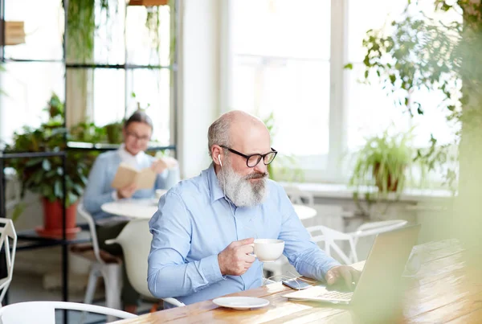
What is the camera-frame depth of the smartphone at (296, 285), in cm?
232.8
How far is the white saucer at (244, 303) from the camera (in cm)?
201.0
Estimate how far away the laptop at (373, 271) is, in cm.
207.2
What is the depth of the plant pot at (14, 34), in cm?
455.9
